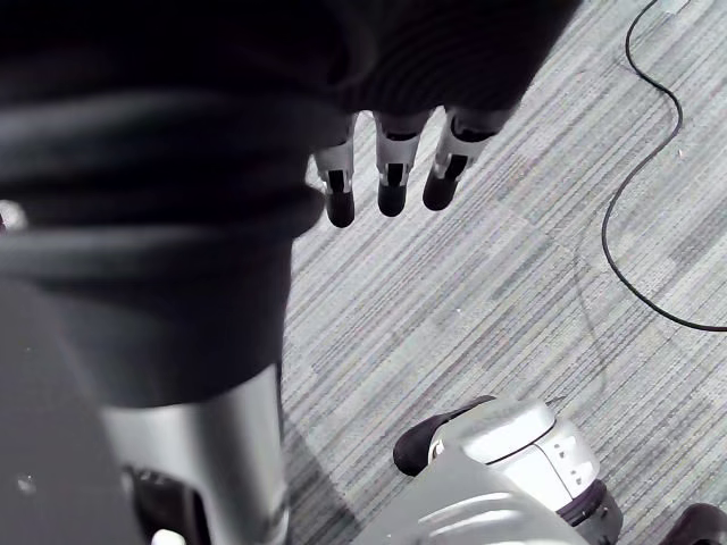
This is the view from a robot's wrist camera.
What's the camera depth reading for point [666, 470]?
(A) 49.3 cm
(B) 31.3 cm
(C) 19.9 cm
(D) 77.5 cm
A
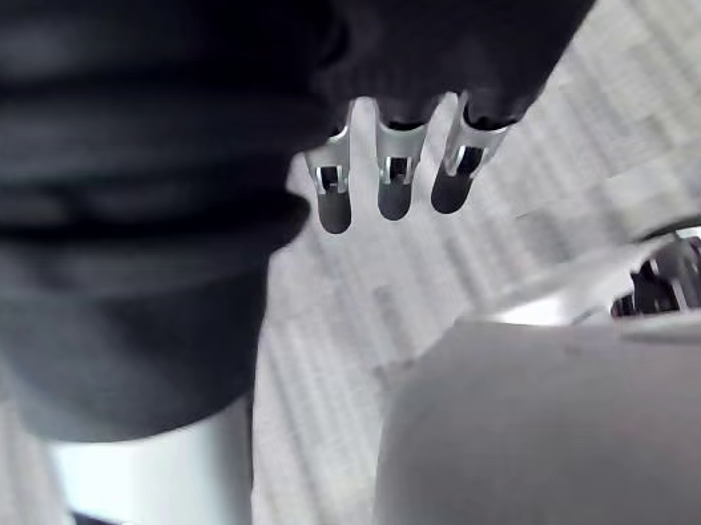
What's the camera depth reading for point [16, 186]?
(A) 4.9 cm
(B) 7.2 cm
A
